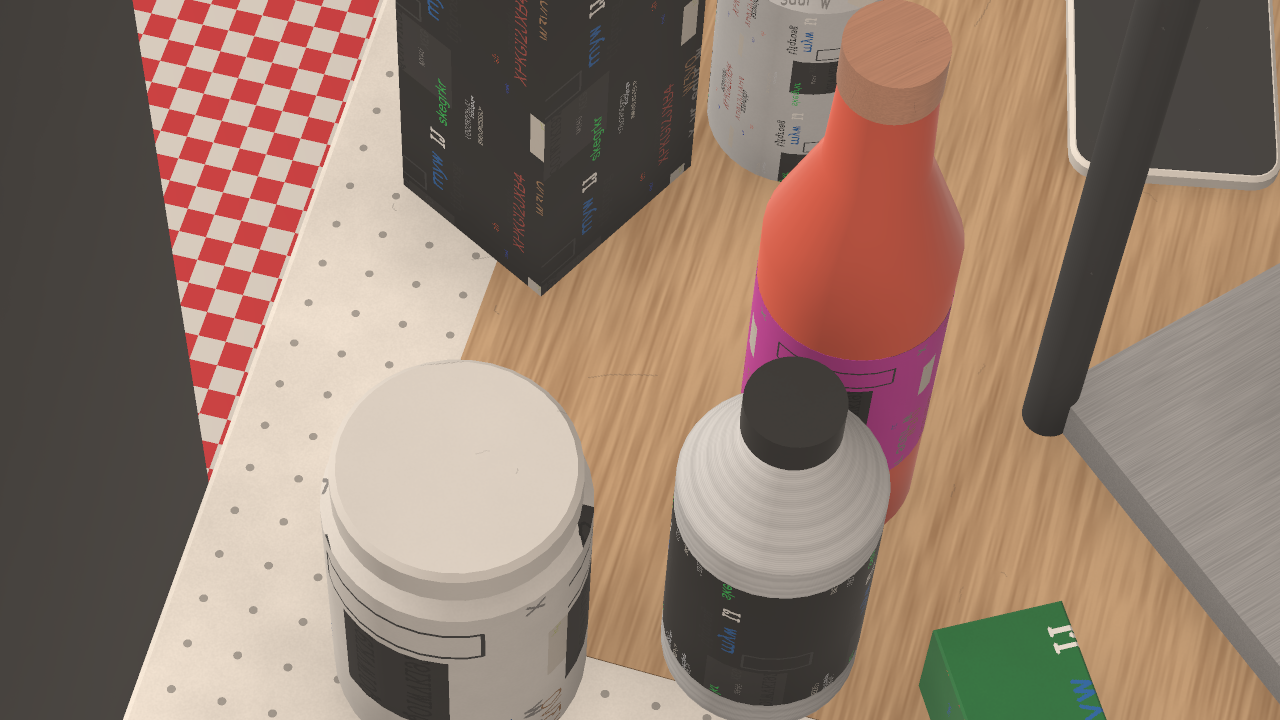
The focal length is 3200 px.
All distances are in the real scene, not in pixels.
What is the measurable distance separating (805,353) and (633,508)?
0.398ft

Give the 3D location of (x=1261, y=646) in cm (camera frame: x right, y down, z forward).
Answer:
(19.7, 9.1, 101.6)

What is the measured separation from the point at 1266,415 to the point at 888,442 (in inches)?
5.65

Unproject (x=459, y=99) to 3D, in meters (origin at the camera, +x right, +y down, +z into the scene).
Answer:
(-0.059, -0.085, 1.038)

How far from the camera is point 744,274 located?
1.101 metres

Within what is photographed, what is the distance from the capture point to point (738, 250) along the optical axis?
1.106m

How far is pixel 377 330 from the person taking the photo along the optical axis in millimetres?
1084

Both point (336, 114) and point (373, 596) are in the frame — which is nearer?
point (373, 596)

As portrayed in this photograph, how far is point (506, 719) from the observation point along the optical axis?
0.975 meters

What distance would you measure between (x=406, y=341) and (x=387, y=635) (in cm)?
17.5

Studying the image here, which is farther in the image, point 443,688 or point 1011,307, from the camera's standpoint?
point 1011,307

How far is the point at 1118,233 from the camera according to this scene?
3.175 ft

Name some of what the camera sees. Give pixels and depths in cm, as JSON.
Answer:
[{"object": "bottle", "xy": [868, 235], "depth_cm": 91.1}]

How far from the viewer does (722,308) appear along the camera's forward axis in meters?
1.093

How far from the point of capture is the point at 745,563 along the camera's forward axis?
3.033ft

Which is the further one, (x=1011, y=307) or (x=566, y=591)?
(x=1011, y=307)

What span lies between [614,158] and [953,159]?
0.443 ft

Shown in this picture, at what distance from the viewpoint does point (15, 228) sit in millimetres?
1509
